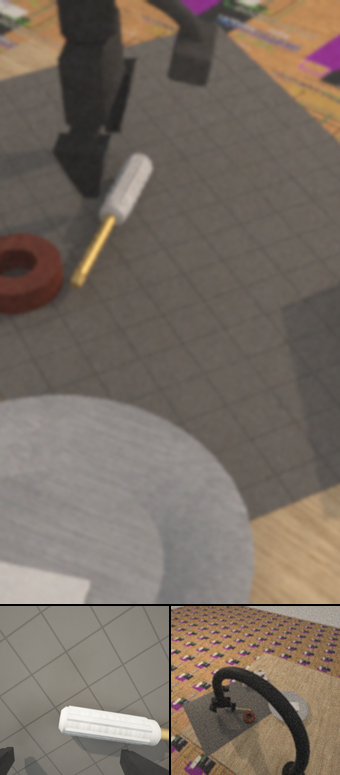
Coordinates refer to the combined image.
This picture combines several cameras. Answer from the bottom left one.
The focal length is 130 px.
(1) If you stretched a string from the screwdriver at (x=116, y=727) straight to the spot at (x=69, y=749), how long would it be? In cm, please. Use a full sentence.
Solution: The vector from the screwdriver at (x=116, y=727) to the spot at (x=69, y=749) has a length of 4.9 cm.
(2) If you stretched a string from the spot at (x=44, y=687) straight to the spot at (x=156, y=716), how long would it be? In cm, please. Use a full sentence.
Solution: The vector from the spot at (x=44, y=687) to the spot at (x=156, y=716) has a length of 9.5 cm.
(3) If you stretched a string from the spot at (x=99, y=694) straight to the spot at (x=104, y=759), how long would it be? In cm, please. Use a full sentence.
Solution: The vector from the spot at (x=99, y=694) to the spot at (x=104, y=759) has a length of 6.0 cm.
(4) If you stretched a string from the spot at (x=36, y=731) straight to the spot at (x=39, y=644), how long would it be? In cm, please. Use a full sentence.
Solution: The vector from the spot at (x=36, y=731) to the spot at (x=39, y=644) has a length of 7.0 cm.
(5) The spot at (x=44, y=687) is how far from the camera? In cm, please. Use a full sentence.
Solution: The range from the camera to the spot at (x=44, y=687) is 10.2 cm.
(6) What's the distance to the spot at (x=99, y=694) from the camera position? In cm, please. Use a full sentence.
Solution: Looking through the camera, the spot at (x=99, y=694) is about 10.7 cm away.
